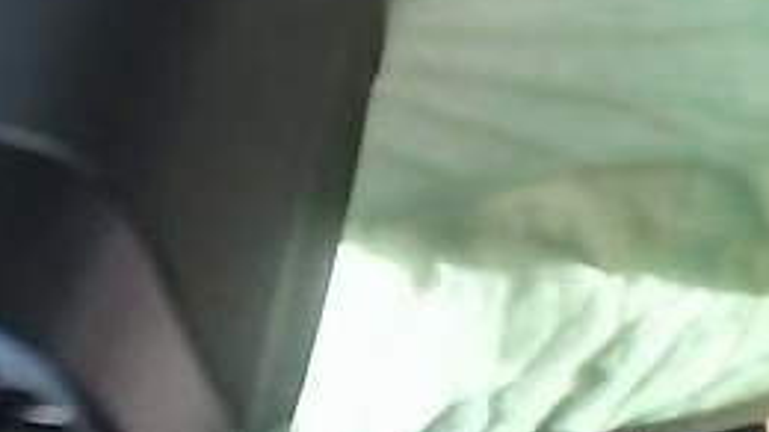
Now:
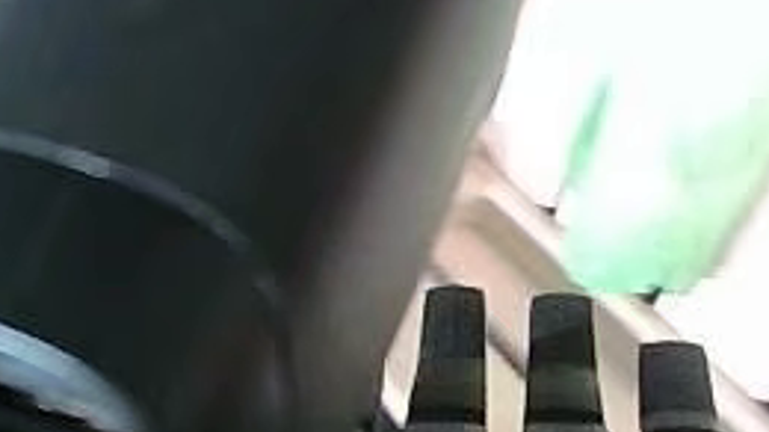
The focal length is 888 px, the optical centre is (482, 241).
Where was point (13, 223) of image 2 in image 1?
on the gripper
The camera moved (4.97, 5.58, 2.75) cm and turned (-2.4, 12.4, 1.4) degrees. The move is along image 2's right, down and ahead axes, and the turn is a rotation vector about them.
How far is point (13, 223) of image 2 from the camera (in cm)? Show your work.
Same point in image 1: it moves with the camera, so can't triangulate
Estimated depth ≈ 5.2 cm
